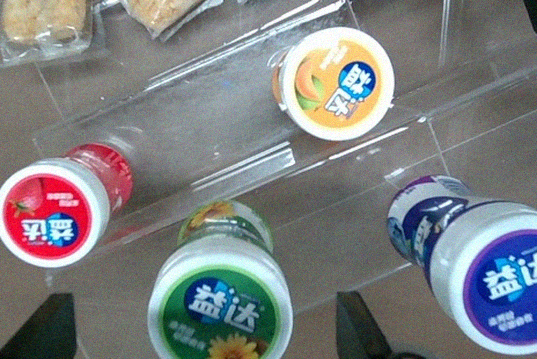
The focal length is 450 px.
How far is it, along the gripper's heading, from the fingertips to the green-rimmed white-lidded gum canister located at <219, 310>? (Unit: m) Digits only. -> 0.010
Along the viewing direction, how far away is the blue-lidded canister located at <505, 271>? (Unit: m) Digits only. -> 0.163
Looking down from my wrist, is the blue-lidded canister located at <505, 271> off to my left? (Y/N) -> N
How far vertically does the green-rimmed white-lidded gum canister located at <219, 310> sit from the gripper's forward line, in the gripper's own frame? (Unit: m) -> down: 0.010
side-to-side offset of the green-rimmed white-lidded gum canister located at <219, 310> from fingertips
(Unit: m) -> right: 0.003
